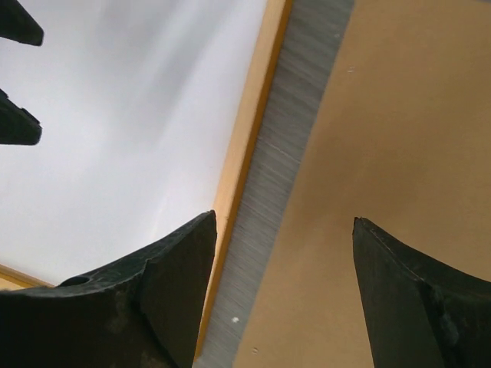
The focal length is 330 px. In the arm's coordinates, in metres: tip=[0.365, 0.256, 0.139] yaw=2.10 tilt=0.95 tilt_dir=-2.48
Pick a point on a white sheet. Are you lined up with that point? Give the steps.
White sheet: at (129, 82)
Going straight down, the gripper lands at: (312, 214)
Offset right in the picture ~ -0.169 m
Offset up in the picture ~ 0.121 m
Picture right, in the arm's axes = (cos(yaw), sin(yaw)) = (cos(2.10), sin(2.10)) = (-0.505, 0.863)
Picture up, in the arm's axes = (-sin(yaw), cos(yaw)) = (-0.863, -0.505)
Move = offset right * picture right + offset up * picture up = -0.169 * (-0.505, 0.863) + 0.121 * (-0.863, -0.505) = (-0.019, -0.207) m
New position = tip + move = (0.365, 0.256) + (-0.019, -0.207) = (0.346, 0.049) m
Distance to move = sqrt((-0.019)**2 + (-0.207)**2) = 0.208 m
Lined up (within 0.02 m)? 0.208 >= 0.02, so no
